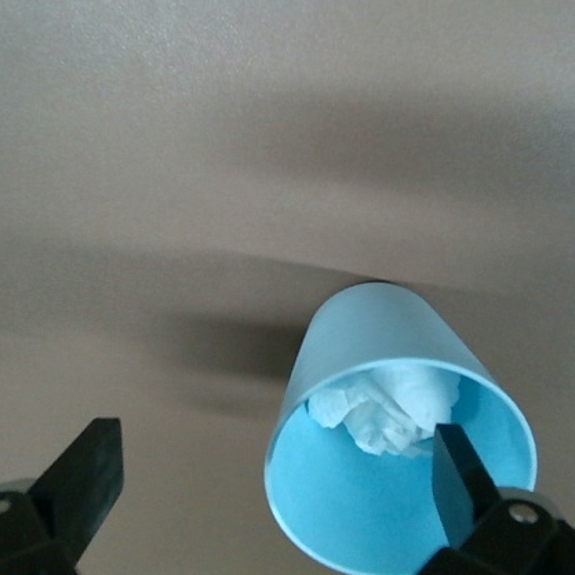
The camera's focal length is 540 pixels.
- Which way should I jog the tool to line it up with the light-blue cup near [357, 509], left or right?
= right
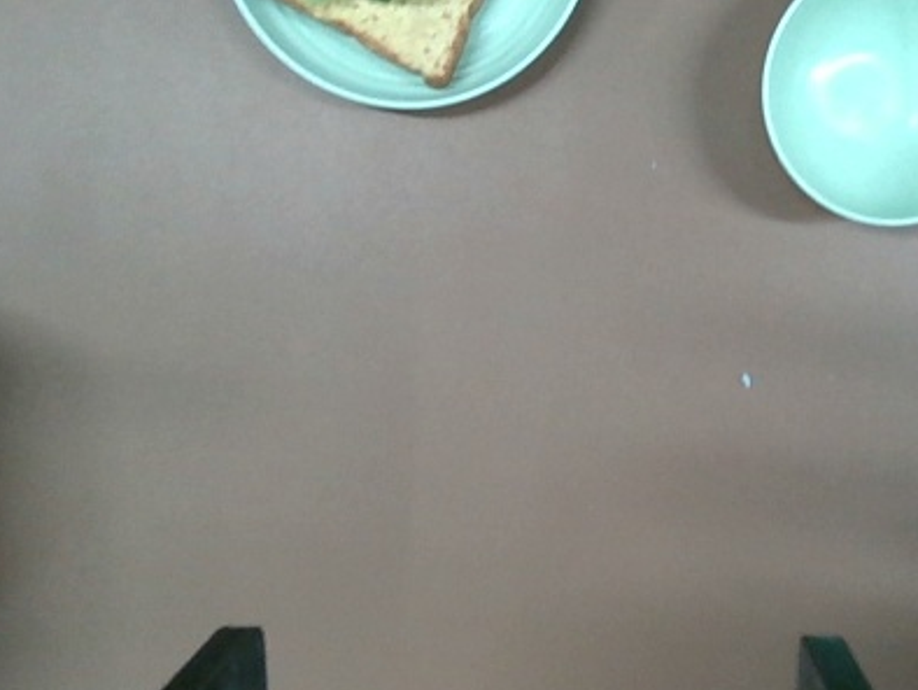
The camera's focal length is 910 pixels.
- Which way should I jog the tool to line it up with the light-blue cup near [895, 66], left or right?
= right
